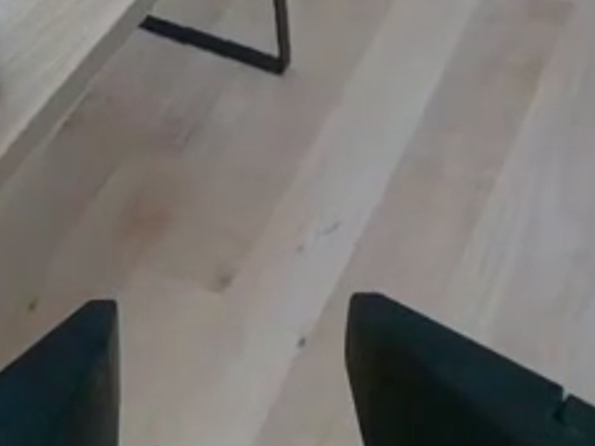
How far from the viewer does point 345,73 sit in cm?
47.2

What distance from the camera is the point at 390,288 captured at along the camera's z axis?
15.50 inches

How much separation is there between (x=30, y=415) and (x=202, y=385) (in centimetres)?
30.5

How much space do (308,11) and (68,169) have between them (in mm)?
180

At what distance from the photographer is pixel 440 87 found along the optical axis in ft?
1.52

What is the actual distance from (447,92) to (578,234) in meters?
0.10

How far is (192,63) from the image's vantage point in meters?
0.48

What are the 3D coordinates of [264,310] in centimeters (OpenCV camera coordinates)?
(-1.8, 4.2, 38.8)

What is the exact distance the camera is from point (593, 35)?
18.76 inches

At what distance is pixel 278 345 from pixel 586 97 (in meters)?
0.21

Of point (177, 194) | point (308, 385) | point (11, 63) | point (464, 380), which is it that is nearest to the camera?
point (464, 380)

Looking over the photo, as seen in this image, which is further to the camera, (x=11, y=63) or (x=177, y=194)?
(x=177, y=194)

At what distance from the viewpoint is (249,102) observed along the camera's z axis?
464 millimetres

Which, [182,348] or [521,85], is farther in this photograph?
[521,85]

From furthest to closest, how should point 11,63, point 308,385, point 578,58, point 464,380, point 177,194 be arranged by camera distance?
point 578,58 > point 177,194 > point 308,385 > point 11,63 > point 464,380

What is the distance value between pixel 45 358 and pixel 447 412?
4.1 cm

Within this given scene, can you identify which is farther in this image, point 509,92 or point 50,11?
point 509,92

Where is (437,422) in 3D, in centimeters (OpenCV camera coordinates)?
(1.3, 2.0, 8.4)

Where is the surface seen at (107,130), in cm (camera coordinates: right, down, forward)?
(-11.1, -5.4, 45.7)

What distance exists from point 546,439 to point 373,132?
0.38 metres

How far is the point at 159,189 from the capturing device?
0.43 m

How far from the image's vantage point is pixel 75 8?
0.984ft

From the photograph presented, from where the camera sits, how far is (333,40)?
19.14 inches
